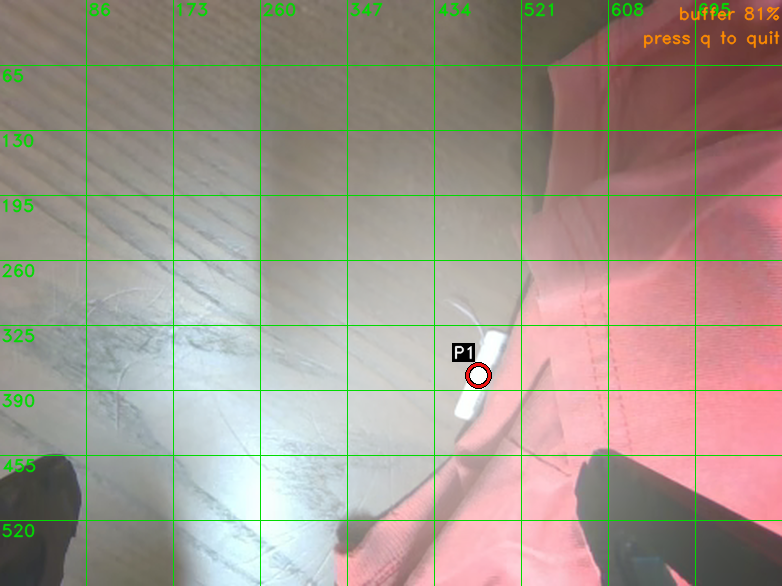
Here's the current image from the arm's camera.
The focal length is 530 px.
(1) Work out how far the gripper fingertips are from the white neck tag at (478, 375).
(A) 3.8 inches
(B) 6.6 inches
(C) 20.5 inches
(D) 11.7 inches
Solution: A
